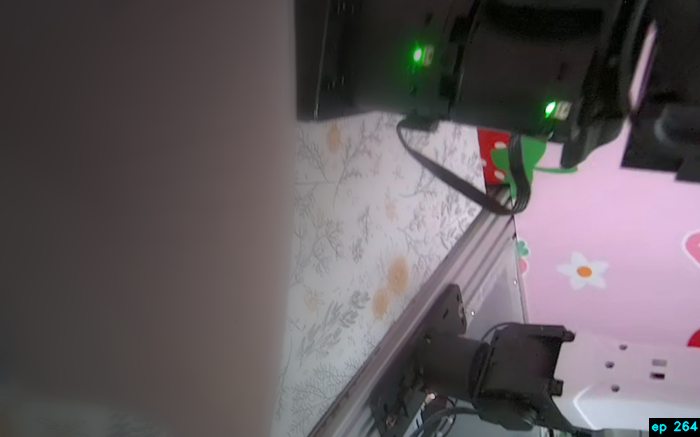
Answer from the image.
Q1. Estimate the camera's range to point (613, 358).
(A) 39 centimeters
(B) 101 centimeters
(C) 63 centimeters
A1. (A)

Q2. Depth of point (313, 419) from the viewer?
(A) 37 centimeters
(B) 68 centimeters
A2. (A)

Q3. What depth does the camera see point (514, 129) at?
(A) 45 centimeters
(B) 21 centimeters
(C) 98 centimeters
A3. (B)

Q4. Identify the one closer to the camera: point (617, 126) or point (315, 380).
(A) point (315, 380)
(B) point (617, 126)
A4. (B)

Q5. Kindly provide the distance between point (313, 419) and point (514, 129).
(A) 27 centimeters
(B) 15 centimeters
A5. (A)

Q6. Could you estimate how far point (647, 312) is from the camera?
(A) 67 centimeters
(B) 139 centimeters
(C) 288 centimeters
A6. (A)

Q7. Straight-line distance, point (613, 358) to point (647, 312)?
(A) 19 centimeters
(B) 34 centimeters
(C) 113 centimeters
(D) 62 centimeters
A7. (B)

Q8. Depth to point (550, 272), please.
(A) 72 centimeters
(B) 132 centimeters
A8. (A)

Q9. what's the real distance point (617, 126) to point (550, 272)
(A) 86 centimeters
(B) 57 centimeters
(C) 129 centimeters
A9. (B)

